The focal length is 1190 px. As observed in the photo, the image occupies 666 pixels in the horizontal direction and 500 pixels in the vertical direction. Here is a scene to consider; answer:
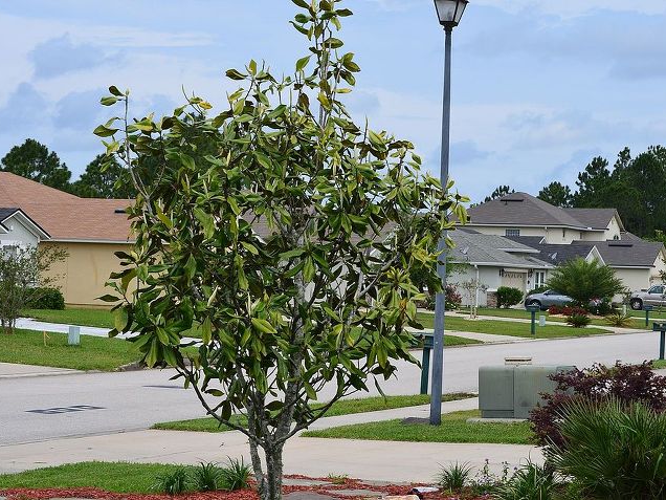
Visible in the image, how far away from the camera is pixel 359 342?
779 cm

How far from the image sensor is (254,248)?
24.5 ft

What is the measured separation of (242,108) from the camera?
317 inches

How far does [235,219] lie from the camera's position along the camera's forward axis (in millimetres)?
7302

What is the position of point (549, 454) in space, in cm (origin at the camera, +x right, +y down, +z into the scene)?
(168, 159, 926)

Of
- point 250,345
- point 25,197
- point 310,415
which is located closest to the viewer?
point 250,345

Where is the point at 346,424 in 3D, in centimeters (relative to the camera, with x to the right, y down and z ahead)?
(20, 261, 1780)

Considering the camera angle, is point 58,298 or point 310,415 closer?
point 310,415

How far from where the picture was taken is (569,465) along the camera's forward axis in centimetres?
828

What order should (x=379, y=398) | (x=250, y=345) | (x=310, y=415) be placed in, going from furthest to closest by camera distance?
1. (x=379, y=398)
2. (x=310, y=415)
3. (x=250, y=345)

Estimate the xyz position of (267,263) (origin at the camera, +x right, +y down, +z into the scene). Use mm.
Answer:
(-434, 90, 7874)

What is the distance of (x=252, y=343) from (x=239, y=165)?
4.41ft

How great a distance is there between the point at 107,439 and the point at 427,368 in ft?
28.2

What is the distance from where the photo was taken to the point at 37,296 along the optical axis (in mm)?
33967

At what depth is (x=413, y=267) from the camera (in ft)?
26.2

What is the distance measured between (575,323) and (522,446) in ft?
131

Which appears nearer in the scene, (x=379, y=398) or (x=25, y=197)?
(x=379, y=398)

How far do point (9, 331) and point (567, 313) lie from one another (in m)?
35.1

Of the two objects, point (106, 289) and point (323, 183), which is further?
point (106, 289)

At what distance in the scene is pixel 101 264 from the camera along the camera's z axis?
4846 cm

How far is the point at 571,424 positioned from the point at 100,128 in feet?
12.7

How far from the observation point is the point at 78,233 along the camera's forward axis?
48540 mm

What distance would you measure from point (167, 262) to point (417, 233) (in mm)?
1789
